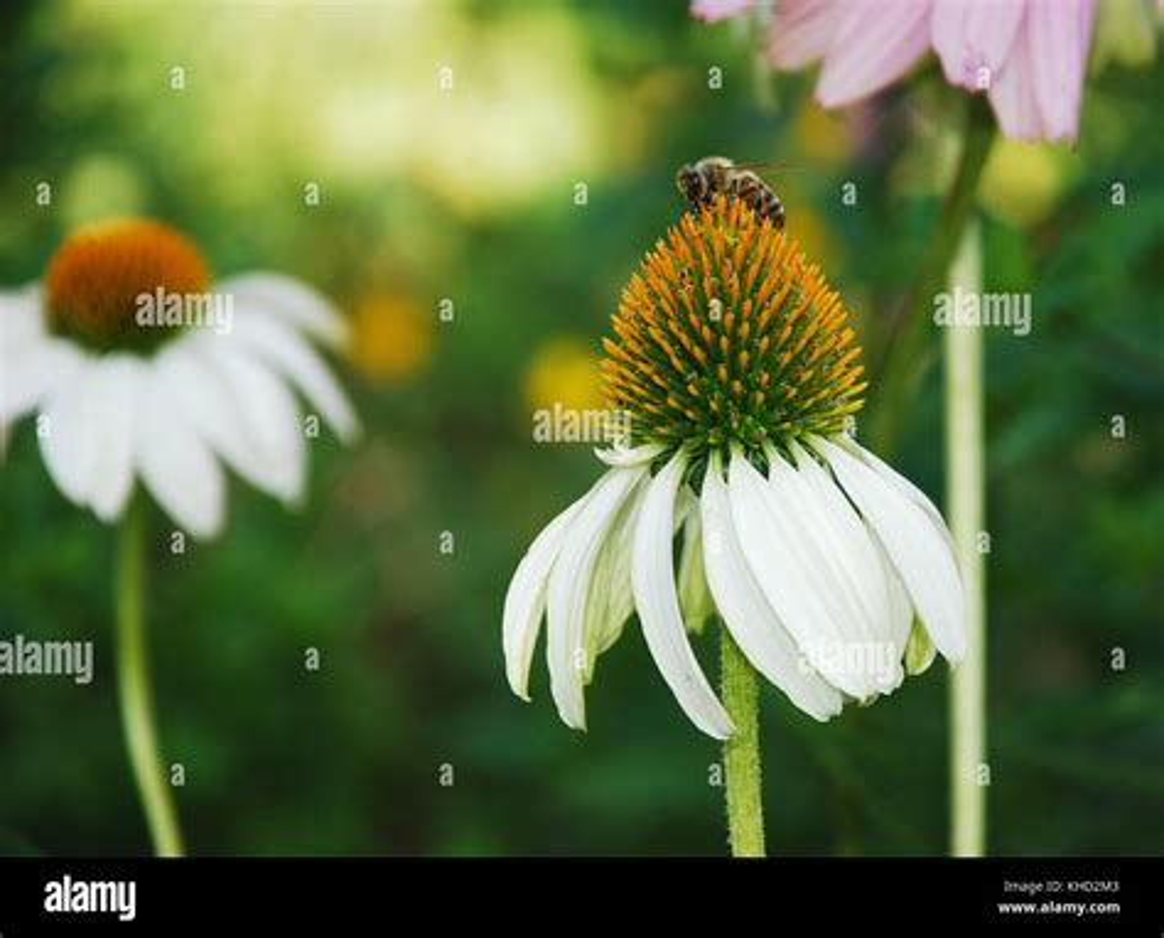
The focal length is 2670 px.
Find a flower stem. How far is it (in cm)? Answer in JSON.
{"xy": [966, 558], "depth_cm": 42.5}
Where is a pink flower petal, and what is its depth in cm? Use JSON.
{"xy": [1017, 94], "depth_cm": 37.5}
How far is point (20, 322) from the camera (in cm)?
49.6
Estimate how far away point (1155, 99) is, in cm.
54.8
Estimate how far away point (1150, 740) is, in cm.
50.2
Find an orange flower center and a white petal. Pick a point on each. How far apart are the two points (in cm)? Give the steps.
Orange flower center: at (730, 340), depth ≈ 36.0 cm
White petal: at (666, 605), depth ≈ 32.4 cm
Offset in the image plane ≈ 3.5 cm
Depth offset = 36.0 - 32.4 = 3.6 cm
Straight-line distance = √(offset in the image plane² + depth offset²) = √(3.5² + 3.6²) = 5.0 cm
